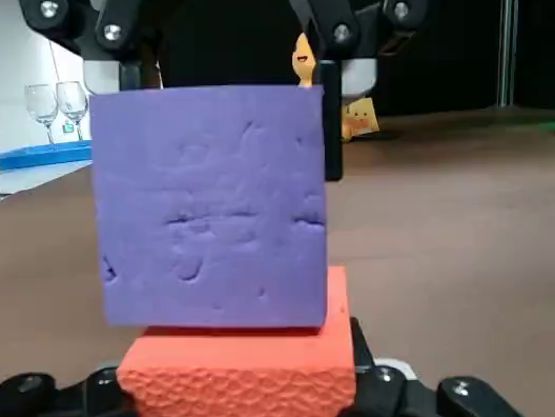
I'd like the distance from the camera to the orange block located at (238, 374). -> Around 3.8 inches
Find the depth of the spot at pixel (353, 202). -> Around 17.0 inches
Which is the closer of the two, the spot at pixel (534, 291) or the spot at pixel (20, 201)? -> The spot at pixel (534, 291)
